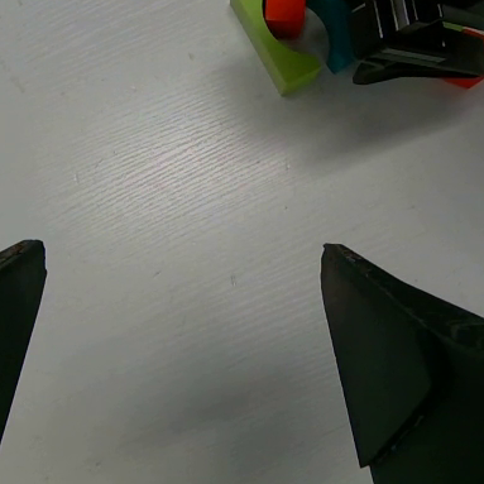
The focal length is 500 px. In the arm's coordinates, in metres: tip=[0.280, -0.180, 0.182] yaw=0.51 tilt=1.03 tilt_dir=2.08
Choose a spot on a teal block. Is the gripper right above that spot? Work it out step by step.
Teal block: pixel (324, 0)
Spot straight below the gripper: (193, 262)
Gap right in the image ≈ 0.084 m
Gap up in the image ≈ 0.164 m
Image right, in the arm's axes = (cos(yaw), sin(yaw)) = (cos(0.51), sin(0.51)) = (0.873, 0.488)
Image up, in the arm's axes = (-sin(yaw), cos(yaw)) = (-0.488, 0.873)
Move = gap right × image right + gap up × image up = 0.084 × (0.873, 0.488) + 0.164 × (-0.488, 0.873) = (-0.007, 0.184) m
New position = tip + move = (0.280, -0.180) + (-0.007, 0.184) = (0.273, 0.004) m
Distance to move = √((-0.007)² + 0.184²) = 0.184 m
Lined up (within 0.02 m)? 0.184 ≥ 0.02, so no
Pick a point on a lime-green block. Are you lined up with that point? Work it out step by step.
Lime-green block: pixel (292, 70)
Spot straight below the gripper: (193, 262)
Gap right in the image ≈ 0.061 m
Gap up in the image ≈ 0.118 m
Image right, in the arm's axes = (cos(yaw), sin(yaw)) = (cos(0.51), sin(0.51)) = (0.873, 0.488)
Image up, in the arm's axes = (-sin(yaw), cos(yaw)) = (-0.488, 0.873)
Move = gap right × image right + gap up × image up = 0.061 × (0.873, 0.488) + 0.118 × (-0.488, 0.873) = (-0.004, 0.133) m
New position = tip + move = (0.280, -0.180) + (-0.004, 0.133) = (0.276, -0.047) m
Distance to move = √((-0.004)² + 0.133²) = 0.133 m
Lined up (within 0.02 m)? 0.133 ≥ 0.02, so no
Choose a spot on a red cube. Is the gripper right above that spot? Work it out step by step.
Red cube: pixel (284, 0)
Spot straight below the gripper: (193, 262)
Gap right in the image ≈ 0.058 m
Gap up in the image ≈ 0.163 m
Image right, in the arm's axes = (cos(yaw), sin(yaw)) = (cos(0.51), sin(0.51)) = (0.873, 0.488)
Image up, in the arm's axes = (-sin(yaw), cos(yaw)) = (-0.488, 0.873)
Move = gap right × image right + gap up × image up = 0.058 × (0.873, 0.488) + 0.163 × (-0.488, 0.873) = (-0.029, 0.171) m
New position = tip + move = (0.280, -0.180) + (-0.029, 0.171) = (0.251, -0.009) m
Distance to move = √((-0.029)² + 0.171²) = 0.173 m
Lined up (within 0.02 m)? 0.173 ≥ 0.02, so no
